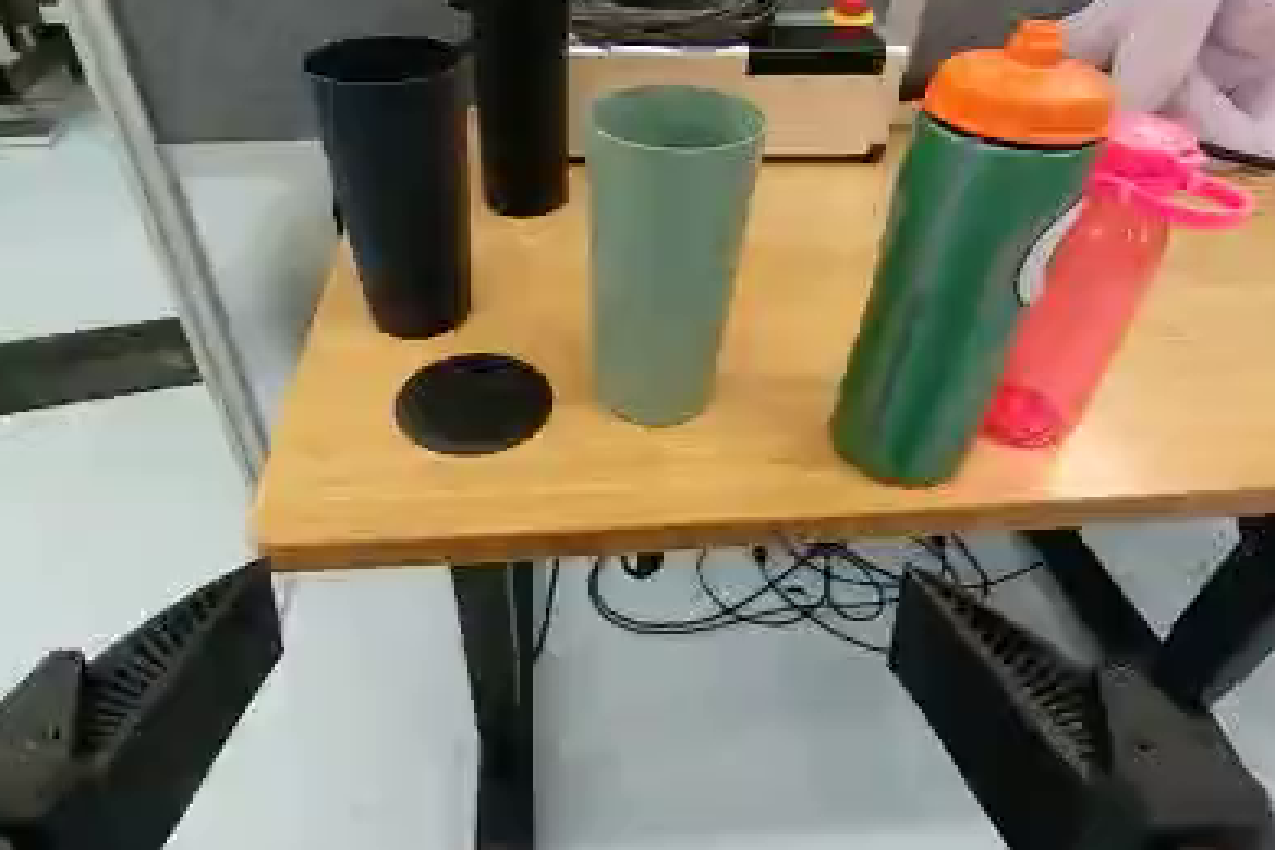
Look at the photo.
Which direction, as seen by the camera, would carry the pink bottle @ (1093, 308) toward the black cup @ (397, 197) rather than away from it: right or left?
left

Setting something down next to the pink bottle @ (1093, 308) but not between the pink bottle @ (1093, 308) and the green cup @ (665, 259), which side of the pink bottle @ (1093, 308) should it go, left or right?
right

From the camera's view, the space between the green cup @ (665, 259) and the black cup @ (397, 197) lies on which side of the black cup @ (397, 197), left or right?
right

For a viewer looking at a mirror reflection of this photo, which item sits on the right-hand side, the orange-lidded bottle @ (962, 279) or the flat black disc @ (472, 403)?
the flat black disc

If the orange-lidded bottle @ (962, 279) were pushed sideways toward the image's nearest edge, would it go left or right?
right

